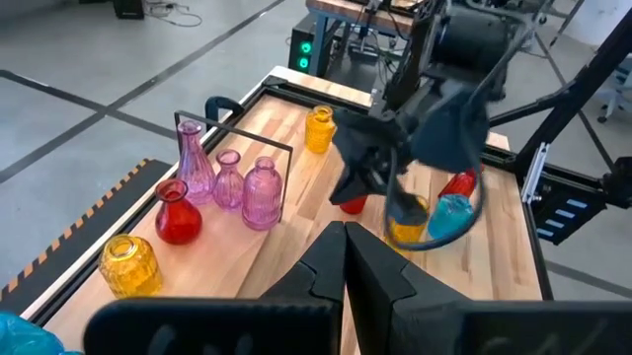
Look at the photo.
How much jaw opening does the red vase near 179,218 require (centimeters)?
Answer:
Somewhere near 5.6 cm.
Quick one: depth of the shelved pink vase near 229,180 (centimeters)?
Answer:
Approximately 51.3 cm.
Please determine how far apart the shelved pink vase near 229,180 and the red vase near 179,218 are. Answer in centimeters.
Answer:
Estimated: 9.5 cm.
